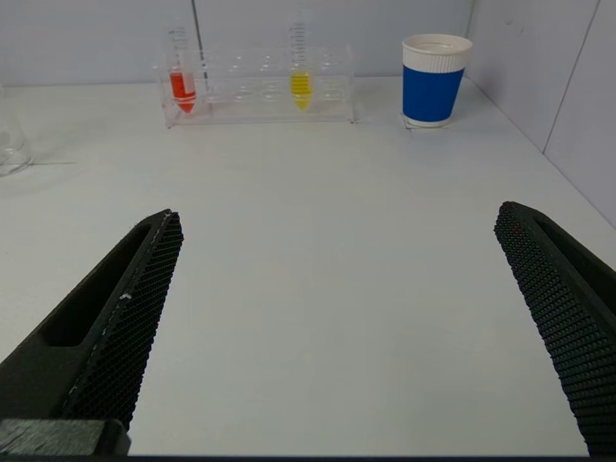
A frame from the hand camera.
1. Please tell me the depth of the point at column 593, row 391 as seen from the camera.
Looks like 80 millimeters.
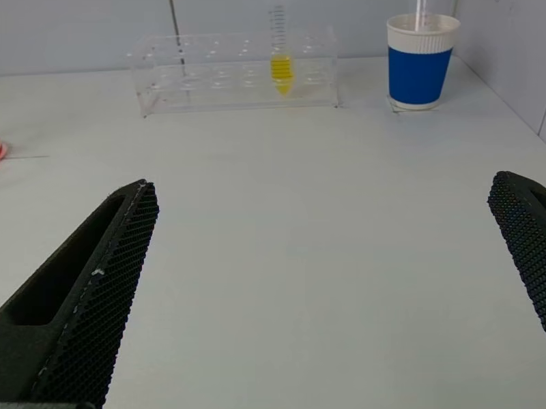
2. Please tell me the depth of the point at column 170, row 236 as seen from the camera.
Looks like 351 millimeters.
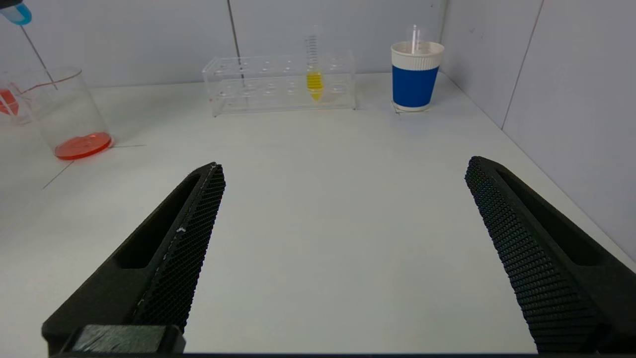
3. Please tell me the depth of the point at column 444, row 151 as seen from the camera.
Looks like 415 millimeters.
